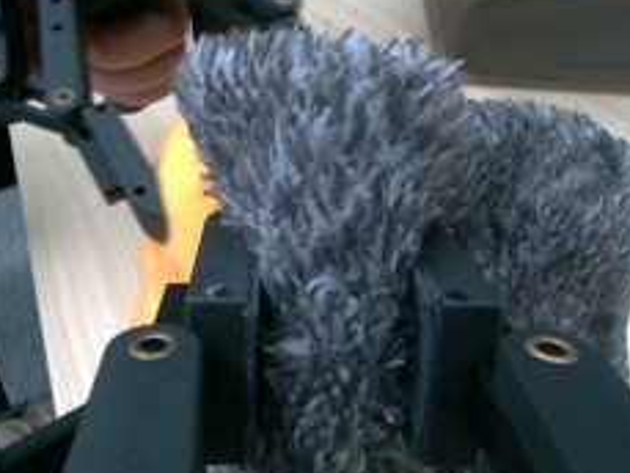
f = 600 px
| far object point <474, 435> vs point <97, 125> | point <97, 125> |
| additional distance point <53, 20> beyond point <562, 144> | 6.0 cm |
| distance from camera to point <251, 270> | 8.2 cm |
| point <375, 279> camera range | 8.1 cm |
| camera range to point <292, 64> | 8.1 cm |
